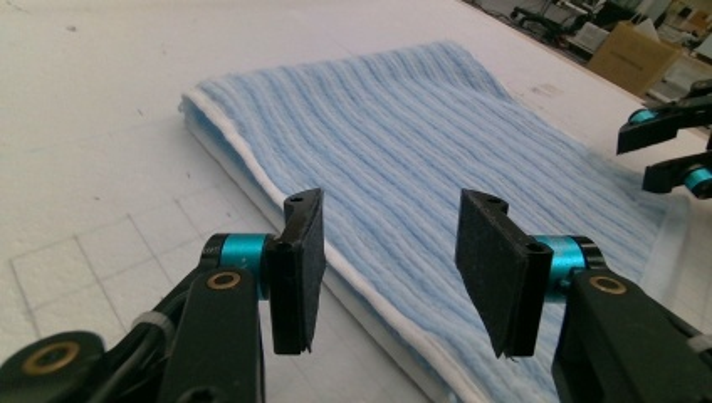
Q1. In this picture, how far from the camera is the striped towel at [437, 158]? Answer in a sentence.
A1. Seen from the camera, the striped towel at [437, 158] lies at a depth of 0.24 metres.

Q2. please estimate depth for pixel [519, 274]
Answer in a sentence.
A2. Pixel [519, 274] lies at roughly 0.07 metres from the camera.

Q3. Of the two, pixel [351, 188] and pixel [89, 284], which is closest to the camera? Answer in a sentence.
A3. In this photo, of pixel [351, 188] and pixel [89, 284], the one closer to the camera is pixel [89, 284].

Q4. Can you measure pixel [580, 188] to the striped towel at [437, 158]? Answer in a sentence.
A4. The distance of pixel [580, 188] from the striped towel at [437, 158] is about 0.12 metres.

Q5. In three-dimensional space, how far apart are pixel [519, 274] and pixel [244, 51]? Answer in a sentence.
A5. In the real scene, pixel [519, 274] and pixel [244, 51] are separated by 0.27 metres, point to point.

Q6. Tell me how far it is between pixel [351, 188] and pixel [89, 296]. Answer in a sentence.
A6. The distance of pixel [351, 188] from pixel [89, 296] is about 0.13 metres.

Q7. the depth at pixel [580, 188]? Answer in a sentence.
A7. Pixel [580, 188] is at a depth of 0.27 metres.

